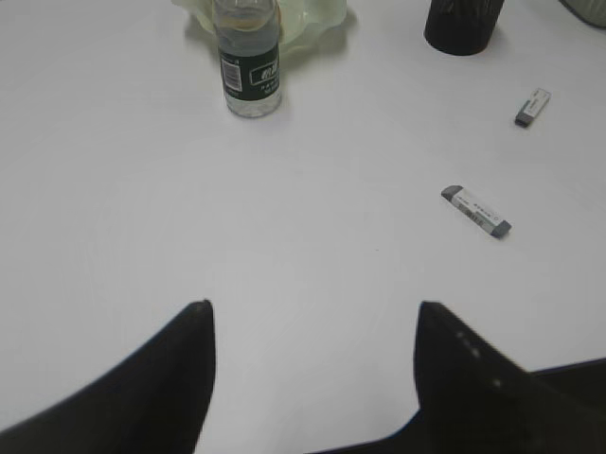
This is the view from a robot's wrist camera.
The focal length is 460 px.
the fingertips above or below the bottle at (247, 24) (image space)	below
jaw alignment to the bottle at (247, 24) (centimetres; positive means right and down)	-5.3, -8.1
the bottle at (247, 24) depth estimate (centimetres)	40.6
